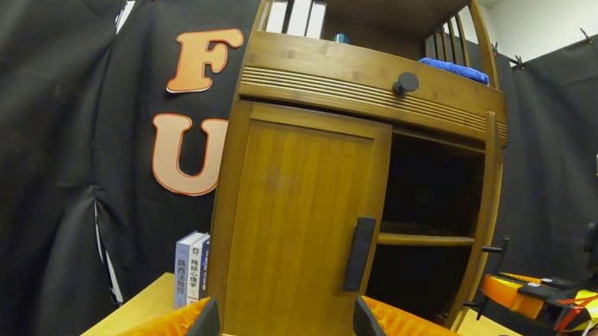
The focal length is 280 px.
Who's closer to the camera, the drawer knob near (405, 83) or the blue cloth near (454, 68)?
The drawer knob.
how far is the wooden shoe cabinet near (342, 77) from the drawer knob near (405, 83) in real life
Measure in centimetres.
11.2 cm.
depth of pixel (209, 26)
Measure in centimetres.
93.3 cm.
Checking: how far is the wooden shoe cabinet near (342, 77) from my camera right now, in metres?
0.462 m.
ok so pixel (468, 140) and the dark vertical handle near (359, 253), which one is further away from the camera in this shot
Pixel (468, 140).
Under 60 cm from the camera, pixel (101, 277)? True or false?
False.
